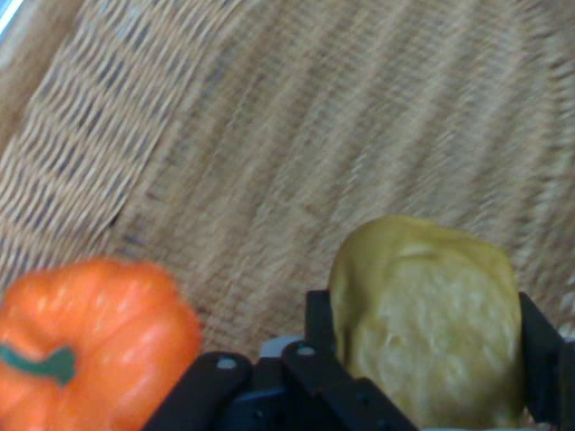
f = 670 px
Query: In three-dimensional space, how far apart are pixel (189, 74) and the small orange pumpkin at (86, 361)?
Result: About 0.143m.
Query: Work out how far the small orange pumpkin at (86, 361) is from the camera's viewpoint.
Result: About 0.243m.
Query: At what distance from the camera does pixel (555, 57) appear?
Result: About 0.299m.
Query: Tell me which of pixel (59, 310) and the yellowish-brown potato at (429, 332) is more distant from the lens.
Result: Pixel (59, 310).
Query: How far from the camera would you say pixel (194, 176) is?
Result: About 0.310m.
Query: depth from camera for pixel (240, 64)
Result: About 0.319m.
